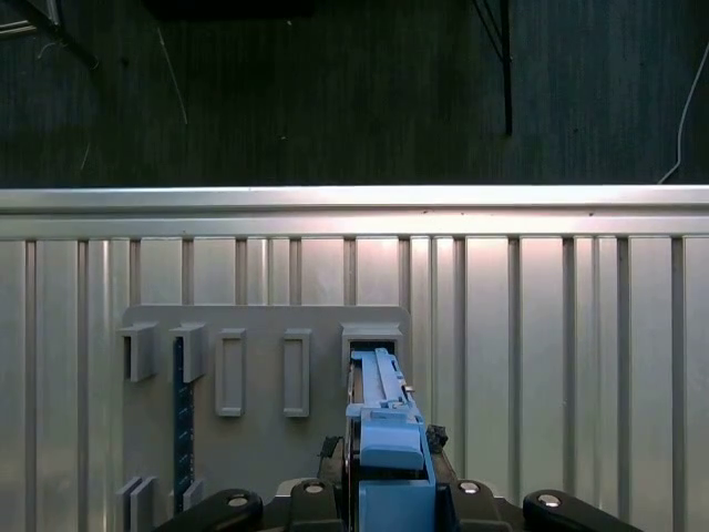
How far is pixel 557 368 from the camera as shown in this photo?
317 mm

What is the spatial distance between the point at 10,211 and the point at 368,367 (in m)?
0.296

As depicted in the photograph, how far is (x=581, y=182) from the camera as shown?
113.3 cm

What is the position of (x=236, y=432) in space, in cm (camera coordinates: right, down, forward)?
(-8.4, 11.4, 30.9)

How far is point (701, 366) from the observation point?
0.316 m

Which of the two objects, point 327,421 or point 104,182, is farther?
point 104,182

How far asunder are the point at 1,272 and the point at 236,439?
214 mm

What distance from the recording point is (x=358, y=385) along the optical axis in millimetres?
212

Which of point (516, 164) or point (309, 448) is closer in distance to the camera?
point (309, 448)

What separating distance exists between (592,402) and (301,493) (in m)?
0.283

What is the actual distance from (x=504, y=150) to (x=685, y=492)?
958 millimetres

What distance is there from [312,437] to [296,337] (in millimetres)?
73

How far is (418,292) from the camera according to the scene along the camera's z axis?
0.319 meters

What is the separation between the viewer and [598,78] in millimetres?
1139

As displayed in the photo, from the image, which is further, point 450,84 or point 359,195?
point 450,84

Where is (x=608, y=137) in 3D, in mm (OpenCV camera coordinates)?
(665, -348, 1136)

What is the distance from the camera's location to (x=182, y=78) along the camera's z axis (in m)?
1.148

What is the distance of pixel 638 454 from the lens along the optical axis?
316 mm

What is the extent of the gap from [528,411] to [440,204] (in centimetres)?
16.4

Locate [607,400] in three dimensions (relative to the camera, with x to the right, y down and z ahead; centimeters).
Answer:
(18.4, 9.4, 31.6)

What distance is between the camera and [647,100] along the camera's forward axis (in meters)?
1.139
